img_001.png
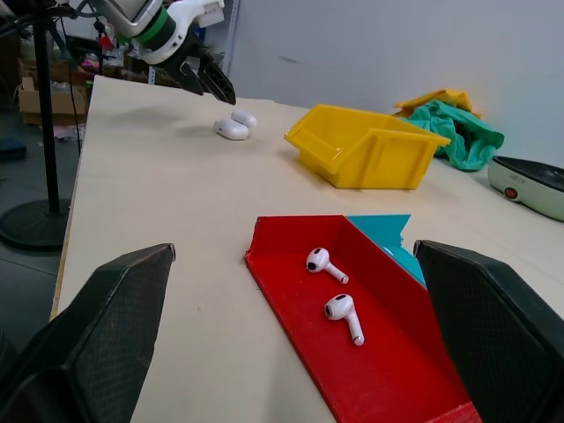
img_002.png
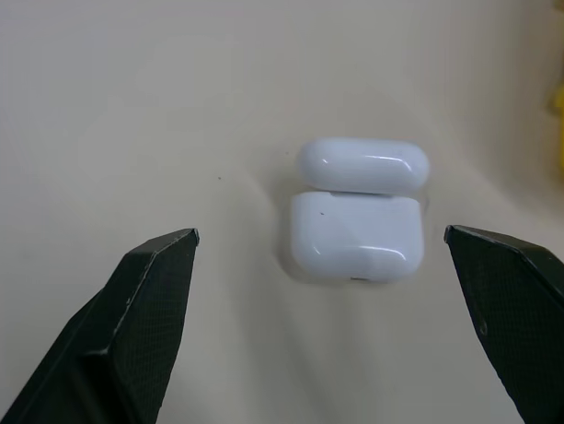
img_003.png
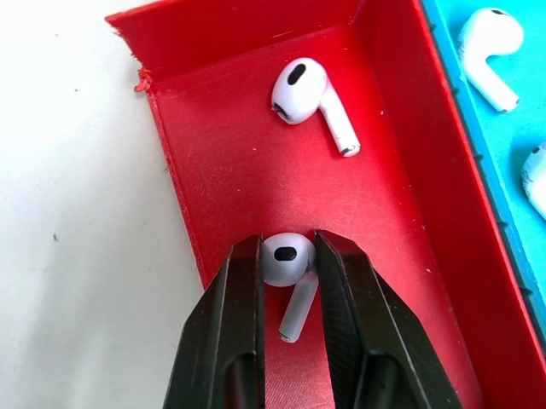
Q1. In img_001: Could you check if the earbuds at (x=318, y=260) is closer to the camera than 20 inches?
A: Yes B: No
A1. A

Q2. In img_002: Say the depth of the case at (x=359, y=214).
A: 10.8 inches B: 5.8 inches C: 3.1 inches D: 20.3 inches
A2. B

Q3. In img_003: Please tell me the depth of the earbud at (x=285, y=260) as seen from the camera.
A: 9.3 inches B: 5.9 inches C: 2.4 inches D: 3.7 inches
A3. D

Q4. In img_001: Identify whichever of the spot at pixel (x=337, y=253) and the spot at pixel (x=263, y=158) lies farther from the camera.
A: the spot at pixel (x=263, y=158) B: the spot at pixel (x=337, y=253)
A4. A

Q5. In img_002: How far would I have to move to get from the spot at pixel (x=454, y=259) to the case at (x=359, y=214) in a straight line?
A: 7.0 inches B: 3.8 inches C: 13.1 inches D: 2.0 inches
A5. D

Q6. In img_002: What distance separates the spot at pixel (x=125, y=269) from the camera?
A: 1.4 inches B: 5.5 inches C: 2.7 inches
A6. C

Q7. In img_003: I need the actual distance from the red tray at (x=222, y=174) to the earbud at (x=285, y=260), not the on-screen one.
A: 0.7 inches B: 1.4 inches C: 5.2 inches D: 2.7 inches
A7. B

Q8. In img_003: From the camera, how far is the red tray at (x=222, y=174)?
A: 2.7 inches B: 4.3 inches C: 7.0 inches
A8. B

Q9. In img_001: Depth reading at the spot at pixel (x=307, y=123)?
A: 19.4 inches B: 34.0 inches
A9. A

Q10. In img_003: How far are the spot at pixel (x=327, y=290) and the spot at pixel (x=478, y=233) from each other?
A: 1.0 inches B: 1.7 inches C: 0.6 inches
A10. B

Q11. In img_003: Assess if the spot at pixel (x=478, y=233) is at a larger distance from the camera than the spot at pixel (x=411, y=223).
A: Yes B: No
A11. B

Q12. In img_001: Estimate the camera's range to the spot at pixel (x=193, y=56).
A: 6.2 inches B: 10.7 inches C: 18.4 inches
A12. C

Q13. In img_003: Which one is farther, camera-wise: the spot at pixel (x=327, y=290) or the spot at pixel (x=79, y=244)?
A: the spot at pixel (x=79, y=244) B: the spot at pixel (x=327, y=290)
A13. A

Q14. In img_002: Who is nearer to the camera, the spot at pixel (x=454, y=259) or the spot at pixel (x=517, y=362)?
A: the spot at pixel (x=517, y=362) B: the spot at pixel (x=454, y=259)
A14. A

